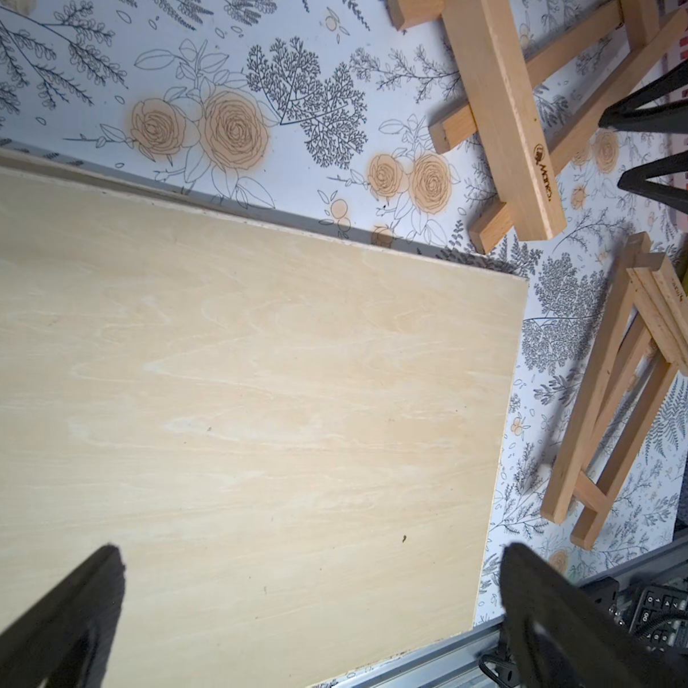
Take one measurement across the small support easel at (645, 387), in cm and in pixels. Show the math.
Real span: about 24.0 cm
Opposite edges: (601, 528), (679, 280)
Apparent span = sqrt((679 - 601)^2 + (528 - 280)^2) = 260 px
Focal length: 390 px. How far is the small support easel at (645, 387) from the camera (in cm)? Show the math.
Depth = focal length * real span / apparent span = 390 * 24.0 / 260 = 36.0 cm
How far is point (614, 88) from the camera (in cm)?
31.9
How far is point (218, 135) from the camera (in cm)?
22.0
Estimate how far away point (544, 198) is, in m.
0.273
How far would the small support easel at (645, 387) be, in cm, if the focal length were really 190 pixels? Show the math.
Depth = focal length * real span / apparent span = 190 * 24.0 / 260 = 17.5 cm
